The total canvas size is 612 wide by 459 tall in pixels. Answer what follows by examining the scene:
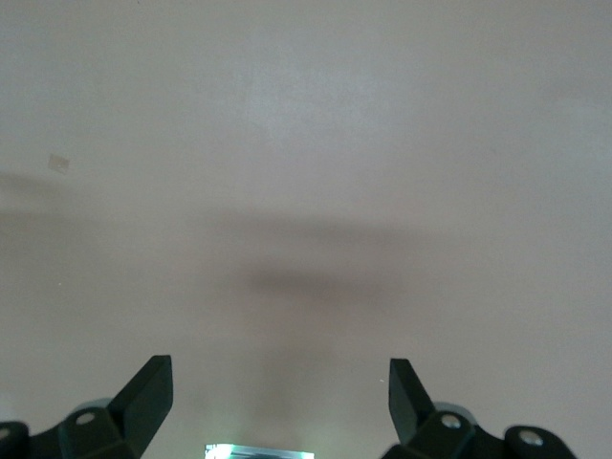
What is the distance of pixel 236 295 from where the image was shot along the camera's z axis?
599 mm

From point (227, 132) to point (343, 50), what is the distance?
0.204 metres

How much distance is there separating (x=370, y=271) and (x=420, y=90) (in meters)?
0.281

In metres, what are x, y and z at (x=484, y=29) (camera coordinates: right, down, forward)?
(0.248, -0.284, 0.516)

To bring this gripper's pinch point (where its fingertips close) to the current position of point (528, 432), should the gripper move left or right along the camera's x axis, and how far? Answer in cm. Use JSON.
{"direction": "right", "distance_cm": 6.8}

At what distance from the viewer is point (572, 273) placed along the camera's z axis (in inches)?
23.32

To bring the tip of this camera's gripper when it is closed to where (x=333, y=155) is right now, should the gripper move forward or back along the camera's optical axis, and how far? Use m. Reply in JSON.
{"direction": "forward", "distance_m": 0.389}

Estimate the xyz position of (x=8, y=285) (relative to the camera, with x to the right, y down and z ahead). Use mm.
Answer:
(-488, 88, 595)

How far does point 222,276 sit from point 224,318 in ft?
0.239

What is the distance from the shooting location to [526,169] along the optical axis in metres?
0.558

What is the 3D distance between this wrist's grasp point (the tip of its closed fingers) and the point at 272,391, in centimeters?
52.3

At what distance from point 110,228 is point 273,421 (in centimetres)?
42.8

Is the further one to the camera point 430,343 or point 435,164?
point 430,343

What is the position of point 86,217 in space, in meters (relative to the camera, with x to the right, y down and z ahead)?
(-0.345, -0.021, 0.572)

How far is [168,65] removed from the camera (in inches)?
20.70

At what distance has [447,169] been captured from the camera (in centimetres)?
55.8

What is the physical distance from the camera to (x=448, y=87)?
532 mm

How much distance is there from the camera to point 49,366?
62.7cm

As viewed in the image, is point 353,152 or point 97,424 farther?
point 353,152

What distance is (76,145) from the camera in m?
0.549

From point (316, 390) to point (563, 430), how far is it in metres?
0.448

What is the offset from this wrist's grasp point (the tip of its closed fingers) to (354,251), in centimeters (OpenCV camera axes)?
(8.3, -2.8, 42.0)

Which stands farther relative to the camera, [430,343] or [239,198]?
[430,343]

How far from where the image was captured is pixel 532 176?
0.560 metres

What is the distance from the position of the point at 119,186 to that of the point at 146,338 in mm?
253

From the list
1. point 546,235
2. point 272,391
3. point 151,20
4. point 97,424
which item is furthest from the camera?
point 272,391

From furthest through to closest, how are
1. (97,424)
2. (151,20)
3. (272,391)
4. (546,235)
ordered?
(272,391) > (546,235) > (151,20) > (97,424)
